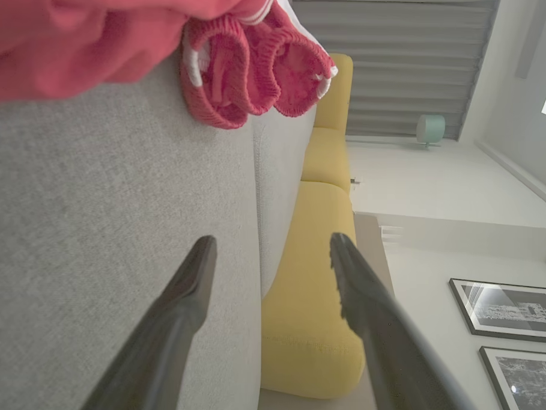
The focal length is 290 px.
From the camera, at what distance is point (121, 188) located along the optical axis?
0.460 feet

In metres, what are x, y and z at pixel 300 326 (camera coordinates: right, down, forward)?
(0.084, 0.377, 0.891)

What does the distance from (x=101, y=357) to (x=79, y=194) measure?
8.2cm

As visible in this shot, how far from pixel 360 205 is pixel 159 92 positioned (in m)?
2.142

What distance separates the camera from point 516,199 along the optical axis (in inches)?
91.02

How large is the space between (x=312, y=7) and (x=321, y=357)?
3511 mm

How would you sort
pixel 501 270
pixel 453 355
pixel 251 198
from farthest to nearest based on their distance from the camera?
pixel 501 270
pixel 453 355
pixel 251 198

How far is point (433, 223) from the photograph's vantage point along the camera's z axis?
2049 millimetres

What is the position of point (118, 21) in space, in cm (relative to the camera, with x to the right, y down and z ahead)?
(-4.5, -5.3, 8.5)

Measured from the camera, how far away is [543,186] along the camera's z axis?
2447 mm

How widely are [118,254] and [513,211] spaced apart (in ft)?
8.965

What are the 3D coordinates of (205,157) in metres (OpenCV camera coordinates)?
(-0.052, -0.037, 0.227)

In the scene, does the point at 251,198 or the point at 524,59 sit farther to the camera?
the point at 524,59

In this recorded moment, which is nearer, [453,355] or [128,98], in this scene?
[128,98]

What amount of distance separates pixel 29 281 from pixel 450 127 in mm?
4275

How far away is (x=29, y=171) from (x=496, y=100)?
4308 mm

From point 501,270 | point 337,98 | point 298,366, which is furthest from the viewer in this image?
point 337,98

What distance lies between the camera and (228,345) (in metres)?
0.318

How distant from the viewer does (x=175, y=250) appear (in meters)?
0.190

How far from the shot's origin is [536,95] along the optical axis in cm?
273.2

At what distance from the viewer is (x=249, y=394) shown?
472mm

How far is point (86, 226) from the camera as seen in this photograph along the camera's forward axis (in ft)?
0.403
